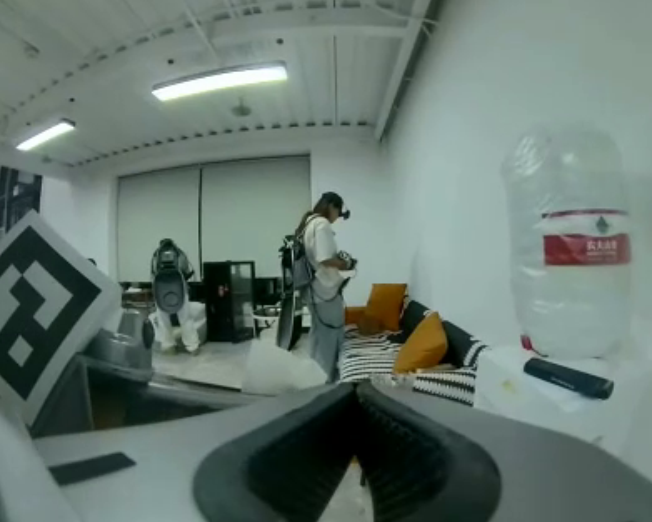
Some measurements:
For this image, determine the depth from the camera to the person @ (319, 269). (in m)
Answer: About 1.76 metres
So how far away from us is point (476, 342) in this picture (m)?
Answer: About 1.03 metres
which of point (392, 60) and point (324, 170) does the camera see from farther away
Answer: Point (324, 170)
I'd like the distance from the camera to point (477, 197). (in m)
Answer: About 1.06 metres
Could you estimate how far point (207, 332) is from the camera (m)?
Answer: About 3.13 metres
